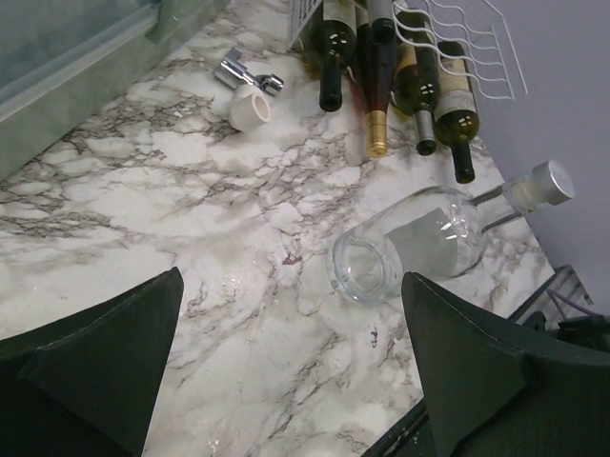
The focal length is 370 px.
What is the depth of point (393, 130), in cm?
61.7
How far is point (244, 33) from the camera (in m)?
0.51
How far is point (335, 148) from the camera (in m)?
0.52
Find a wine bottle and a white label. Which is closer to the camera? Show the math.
Wine bottle: pixel (331, 37), depth ≈ 49.6 cm
White label: pixel (460, 99), depth ≈ 62.9 cm
Compare the depths: 49.6 < 62.9
Closer to the camera: wine bottle
